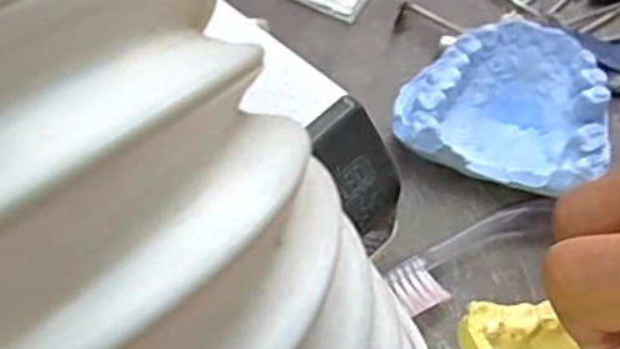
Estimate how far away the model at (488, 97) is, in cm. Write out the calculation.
Edges: (391, 110), (609, 110)
Actual size ≈ 7.6 cm
Apparent size = 609 − 391 = 218 px
Focal length ≈ 710 px
Depth = focal length × actual size ÷ apparent size = 710 × 7.6 ÷ 218 = 24.8 cm
